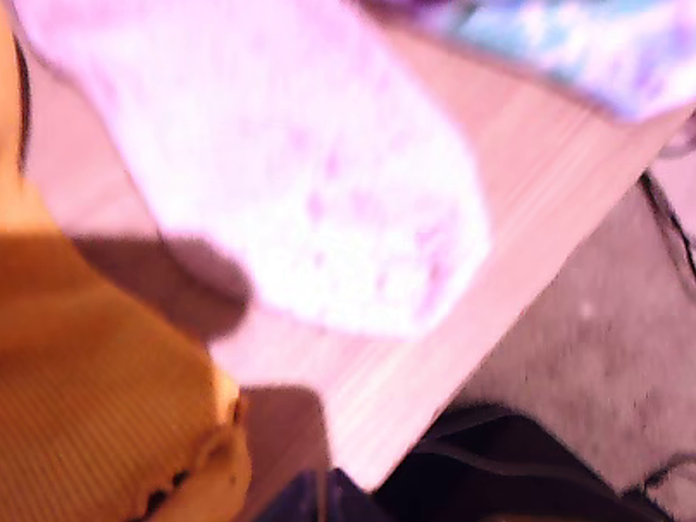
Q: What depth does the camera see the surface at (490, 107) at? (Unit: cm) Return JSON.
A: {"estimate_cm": 26.3}
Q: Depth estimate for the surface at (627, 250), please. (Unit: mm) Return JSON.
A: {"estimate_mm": 1131}
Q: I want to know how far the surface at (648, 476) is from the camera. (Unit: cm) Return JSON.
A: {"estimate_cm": 103.8}
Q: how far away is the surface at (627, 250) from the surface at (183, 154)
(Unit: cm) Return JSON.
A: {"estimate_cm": 99.8}
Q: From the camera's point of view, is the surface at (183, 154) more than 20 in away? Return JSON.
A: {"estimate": false}
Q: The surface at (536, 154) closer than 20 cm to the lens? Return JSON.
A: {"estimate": false}
